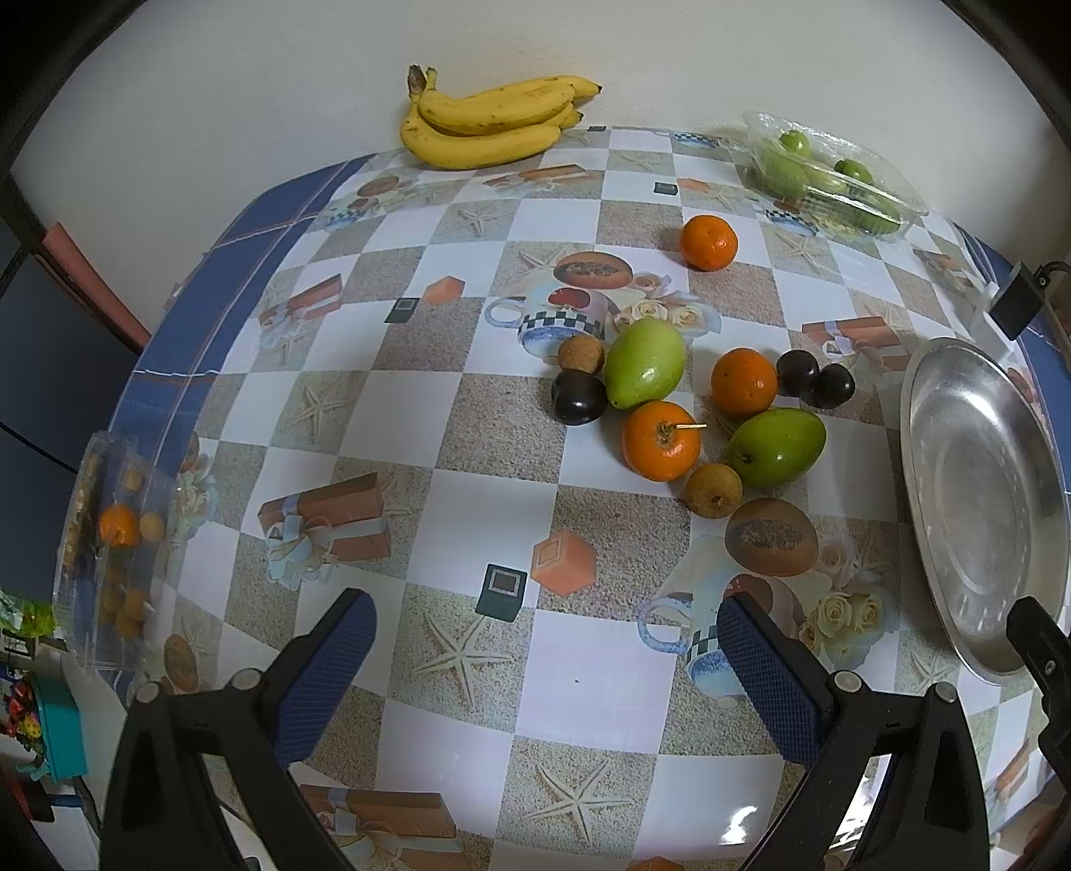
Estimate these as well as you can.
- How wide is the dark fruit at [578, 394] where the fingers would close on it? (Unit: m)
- around 0.028 meters
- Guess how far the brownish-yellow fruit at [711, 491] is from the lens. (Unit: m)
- around 0.173 meters
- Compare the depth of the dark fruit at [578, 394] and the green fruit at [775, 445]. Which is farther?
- the dark fruit
